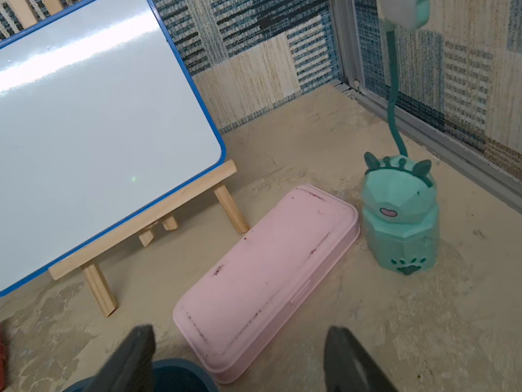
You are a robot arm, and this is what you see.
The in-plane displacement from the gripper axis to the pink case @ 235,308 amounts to 4 millimetres left and 164 millimetres down.
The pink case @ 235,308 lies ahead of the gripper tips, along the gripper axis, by 154 millimetres.
